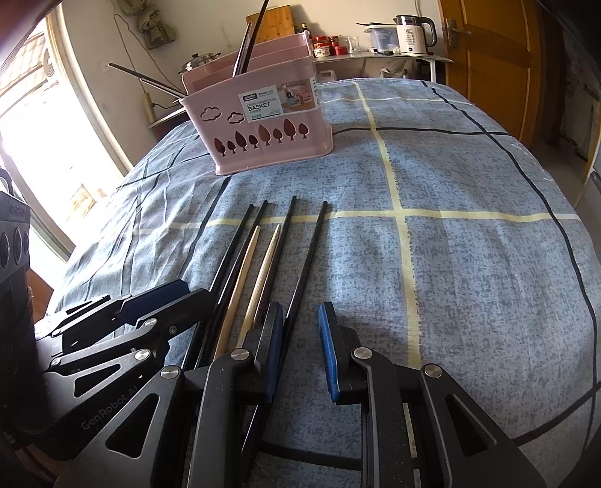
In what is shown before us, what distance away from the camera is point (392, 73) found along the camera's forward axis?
1.00 m

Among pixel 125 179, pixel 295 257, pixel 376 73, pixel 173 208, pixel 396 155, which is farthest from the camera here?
pixel 376 73

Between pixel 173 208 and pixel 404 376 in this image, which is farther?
pixel 173 208

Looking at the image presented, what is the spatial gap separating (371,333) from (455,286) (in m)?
0.06

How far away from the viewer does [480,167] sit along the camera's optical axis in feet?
0.54

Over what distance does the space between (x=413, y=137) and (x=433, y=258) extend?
0.17 meters

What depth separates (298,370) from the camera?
0.11 metres

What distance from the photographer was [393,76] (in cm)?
102.1

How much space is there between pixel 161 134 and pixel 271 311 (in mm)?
1730

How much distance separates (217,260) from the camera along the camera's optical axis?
172 millimetres

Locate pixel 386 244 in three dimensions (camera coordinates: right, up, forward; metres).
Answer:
(0.057, 0.005, 0.142)

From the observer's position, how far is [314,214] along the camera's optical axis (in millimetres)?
176

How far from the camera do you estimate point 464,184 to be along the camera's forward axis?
15.5 cm

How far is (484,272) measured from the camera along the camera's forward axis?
11.1 cm

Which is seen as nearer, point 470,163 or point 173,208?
point 470,163

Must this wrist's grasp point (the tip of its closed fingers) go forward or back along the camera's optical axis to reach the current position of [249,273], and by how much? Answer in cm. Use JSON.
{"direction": "forward", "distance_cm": 2.8}

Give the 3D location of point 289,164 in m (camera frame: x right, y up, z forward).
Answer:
(-0.009, 0.091, 0.230)

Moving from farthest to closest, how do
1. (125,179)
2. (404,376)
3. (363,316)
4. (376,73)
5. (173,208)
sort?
(376,73)
(125,179)
(173,208)
(363,316)
(404,376)

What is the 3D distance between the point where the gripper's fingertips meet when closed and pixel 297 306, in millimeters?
7

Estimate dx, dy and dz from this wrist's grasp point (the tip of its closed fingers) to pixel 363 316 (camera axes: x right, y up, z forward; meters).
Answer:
(0.034, 0.001, -0.010)

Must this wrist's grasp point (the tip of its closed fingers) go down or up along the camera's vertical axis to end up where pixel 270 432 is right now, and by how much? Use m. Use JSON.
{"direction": "down", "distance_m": 0.056}

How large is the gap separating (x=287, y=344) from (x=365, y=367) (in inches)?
2.31

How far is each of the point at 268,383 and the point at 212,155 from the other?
25.9cm

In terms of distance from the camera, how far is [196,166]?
29.9cm

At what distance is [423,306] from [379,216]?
0.07m

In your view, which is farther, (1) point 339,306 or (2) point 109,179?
(2) point 109,179

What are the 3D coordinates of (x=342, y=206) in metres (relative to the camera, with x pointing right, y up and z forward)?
(0.033, 0.035, 0.173)
